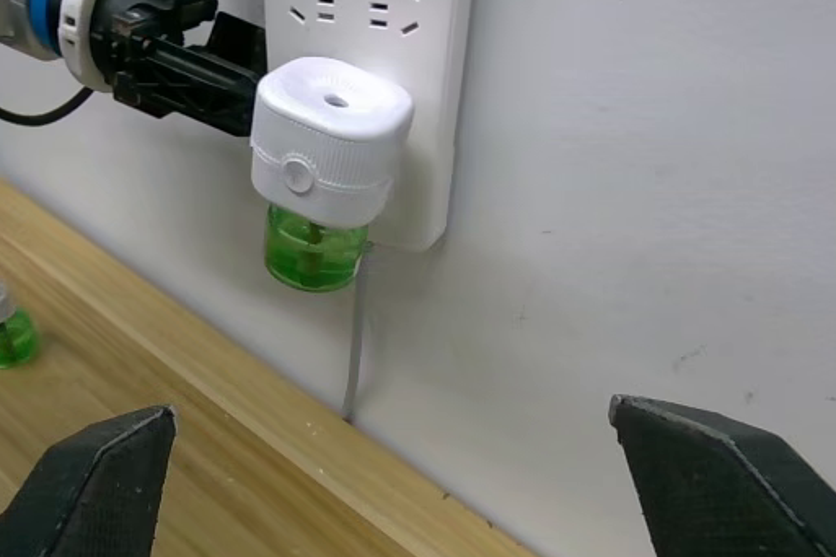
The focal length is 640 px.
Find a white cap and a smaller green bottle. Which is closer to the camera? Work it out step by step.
White cap: pixel (333, 121), depth ≈ 23.8 cm
Smaller green bottle: pixel (4, 336), depth ≈ 45.6 cm
Comparison: 23.8 < 45.6
Closer to the camera: white cap
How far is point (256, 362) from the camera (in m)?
0.487
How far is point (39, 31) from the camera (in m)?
0.294
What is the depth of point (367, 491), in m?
0.413
